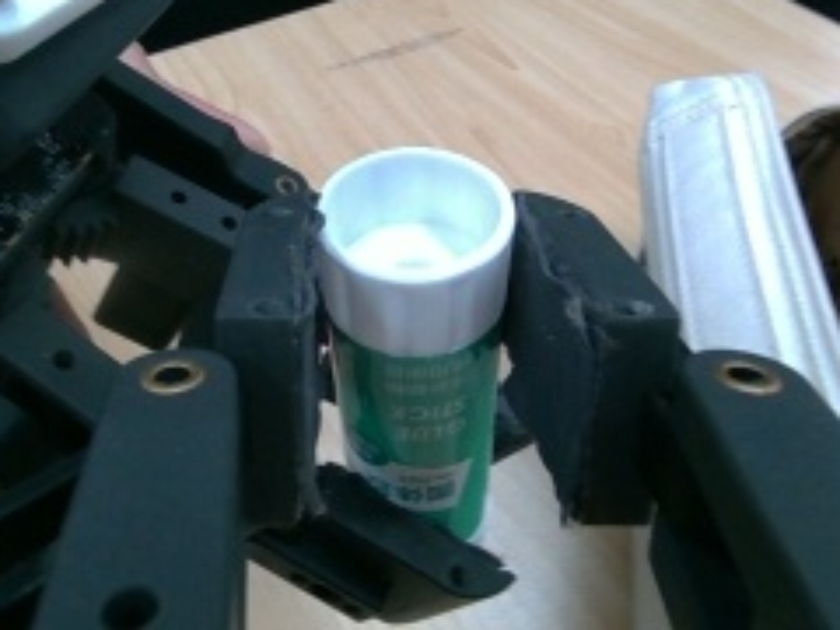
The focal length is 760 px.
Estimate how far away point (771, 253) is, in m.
0.17
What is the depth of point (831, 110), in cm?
24.3
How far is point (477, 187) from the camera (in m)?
0.12
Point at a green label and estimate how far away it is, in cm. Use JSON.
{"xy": [418, 400], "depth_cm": 11.4}
